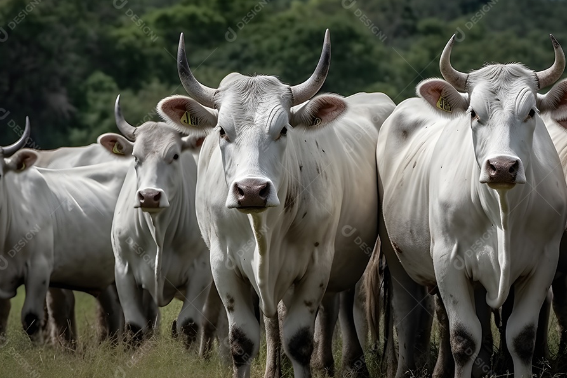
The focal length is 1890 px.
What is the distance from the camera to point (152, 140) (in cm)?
1598

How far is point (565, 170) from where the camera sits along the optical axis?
1364cm

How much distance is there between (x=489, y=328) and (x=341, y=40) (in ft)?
192

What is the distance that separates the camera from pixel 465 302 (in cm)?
1145

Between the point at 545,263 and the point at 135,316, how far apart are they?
5347 millimetres

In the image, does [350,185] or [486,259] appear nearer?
[486,259]

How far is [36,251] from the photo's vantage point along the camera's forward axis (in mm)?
17575

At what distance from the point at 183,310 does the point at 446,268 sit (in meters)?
4.59

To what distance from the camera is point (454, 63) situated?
72303 millimetres

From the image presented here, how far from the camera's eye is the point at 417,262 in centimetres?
1296

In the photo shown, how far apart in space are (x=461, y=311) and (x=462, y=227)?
51 centimetres

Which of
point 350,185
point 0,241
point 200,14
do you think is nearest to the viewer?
point 350,185

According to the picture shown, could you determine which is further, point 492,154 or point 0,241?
point 0,241

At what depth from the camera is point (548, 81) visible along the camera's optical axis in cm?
1143

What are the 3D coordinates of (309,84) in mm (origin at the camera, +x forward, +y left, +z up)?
(12014, -165, 661)

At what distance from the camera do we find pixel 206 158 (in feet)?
42.8

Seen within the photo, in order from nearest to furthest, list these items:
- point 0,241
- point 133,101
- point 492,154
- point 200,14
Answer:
point 492,154
point 0,241
point 133,101
point 200,14

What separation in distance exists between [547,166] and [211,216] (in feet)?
7.17

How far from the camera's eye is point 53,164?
2313 cm

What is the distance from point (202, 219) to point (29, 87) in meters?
50.4

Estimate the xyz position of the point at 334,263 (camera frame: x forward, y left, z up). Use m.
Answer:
(13.50, -0.36, -0.54)

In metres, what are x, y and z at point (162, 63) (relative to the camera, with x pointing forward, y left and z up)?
(68.68, 4.38, 4.56)
